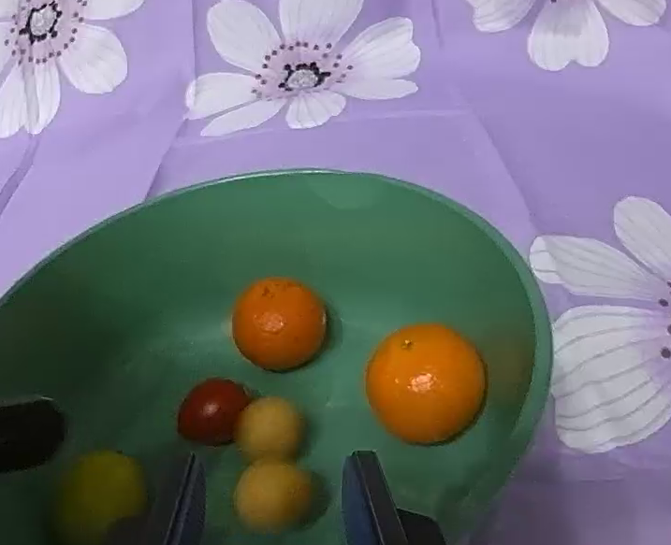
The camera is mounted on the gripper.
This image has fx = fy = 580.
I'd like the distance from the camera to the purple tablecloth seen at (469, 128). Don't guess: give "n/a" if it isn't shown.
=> About 0.443 m
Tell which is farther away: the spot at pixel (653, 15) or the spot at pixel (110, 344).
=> The spot at pixel (653, 15)
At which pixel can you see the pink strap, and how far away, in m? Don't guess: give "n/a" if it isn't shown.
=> n/a
